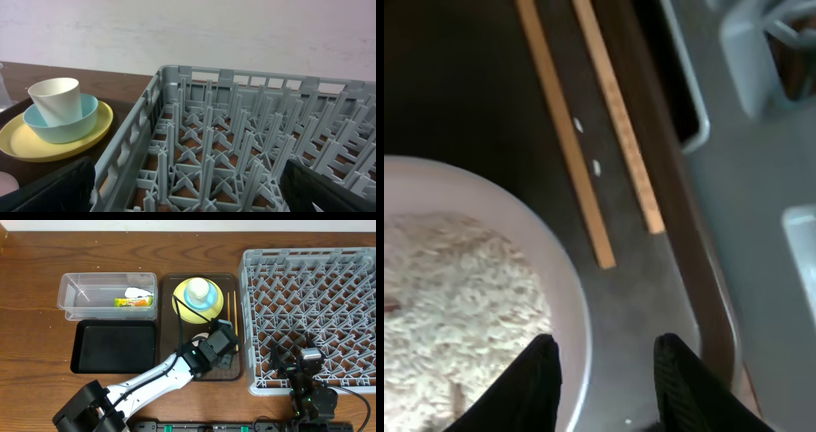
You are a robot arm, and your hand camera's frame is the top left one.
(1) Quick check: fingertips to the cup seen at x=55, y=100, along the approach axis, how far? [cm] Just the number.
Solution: 20.7
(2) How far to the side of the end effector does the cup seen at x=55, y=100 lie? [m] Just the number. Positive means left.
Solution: 0.212
